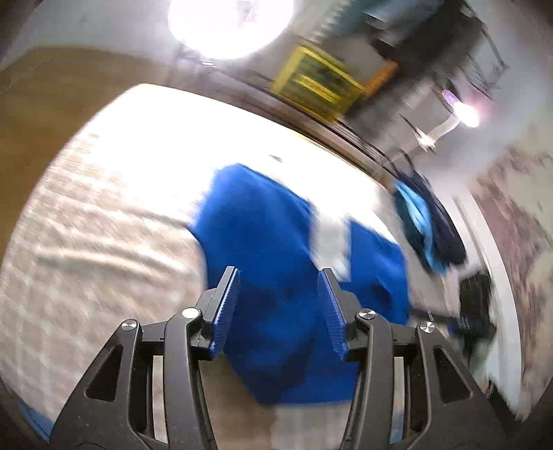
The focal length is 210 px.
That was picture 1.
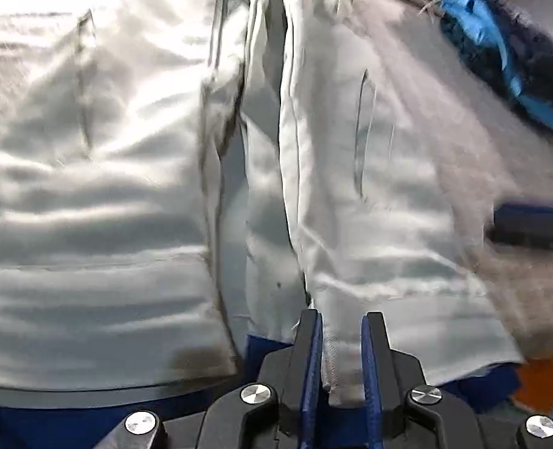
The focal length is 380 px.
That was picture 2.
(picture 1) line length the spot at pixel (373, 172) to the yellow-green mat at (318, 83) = 27 inches
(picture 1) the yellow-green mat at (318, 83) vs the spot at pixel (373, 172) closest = the yellow-green mat at (318, 83)
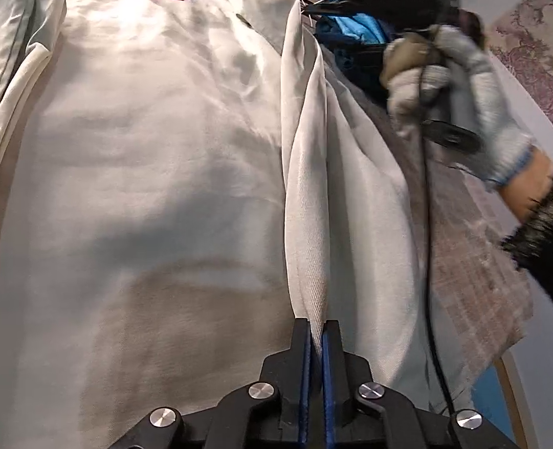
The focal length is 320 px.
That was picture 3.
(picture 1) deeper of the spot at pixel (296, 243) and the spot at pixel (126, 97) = the spot at pixel (126, 97)
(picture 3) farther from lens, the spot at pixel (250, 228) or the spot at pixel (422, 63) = the spot at pixel (422, 63)
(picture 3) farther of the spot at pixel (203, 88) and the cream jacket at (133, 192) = the spot at pixel (203, 88)
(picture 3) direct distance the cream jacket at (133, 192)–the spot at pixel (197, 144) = 2 inches
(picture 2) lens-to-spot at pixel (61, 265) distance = 5 inches
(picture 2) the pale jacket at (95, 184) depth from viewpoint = 6 inches
